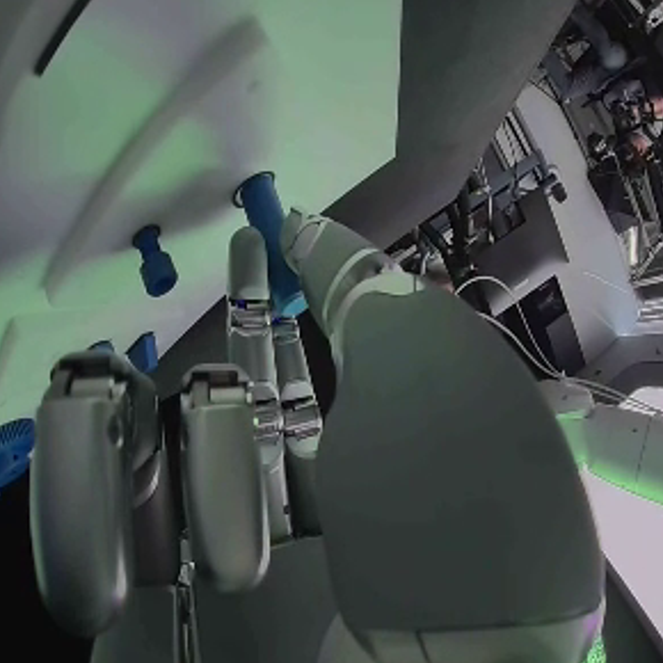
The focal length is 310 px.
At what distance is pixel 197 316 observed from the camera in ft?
0.78

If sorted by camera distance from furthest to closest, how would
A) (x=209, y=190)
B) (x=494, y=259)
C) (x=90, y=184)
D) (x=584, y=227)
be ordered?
(x=584, y=227) > (x=494, y=259) > (x=209, y=190) > (x=90, y=184)

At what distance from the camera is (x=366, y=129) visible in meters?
0.16

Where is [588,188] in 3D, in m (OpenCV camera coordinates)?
(2.341, -1.097, 2.129)

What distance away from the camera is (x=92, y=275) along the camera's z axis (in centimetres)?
10.1

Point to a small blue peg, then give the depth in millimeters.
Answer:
(270, 238), 127 millimeters

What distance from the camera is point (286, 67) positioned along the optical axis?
9.0 centimetres

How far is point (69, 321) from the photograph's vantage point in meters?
0.11

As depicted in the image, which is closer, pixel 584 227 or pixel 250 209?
pixel 250 209

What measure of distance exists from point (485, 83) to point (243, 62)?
19.5 centimetres

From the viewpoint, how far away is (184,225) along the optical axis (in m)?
0.12

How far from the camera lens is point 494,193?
1233 mm

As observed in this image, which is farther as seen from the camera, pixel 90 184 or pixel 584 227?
pixel 584 227

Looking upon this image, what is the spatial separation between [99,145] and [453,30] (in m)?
0.15

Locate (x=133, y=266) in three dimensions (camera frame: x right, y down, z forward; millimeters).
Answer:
(-86, -24, 118)

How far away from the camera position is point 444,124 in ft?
0.72

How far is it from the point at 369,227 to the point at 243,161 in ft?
0.91

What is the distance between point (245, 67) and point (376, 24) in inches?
2.00
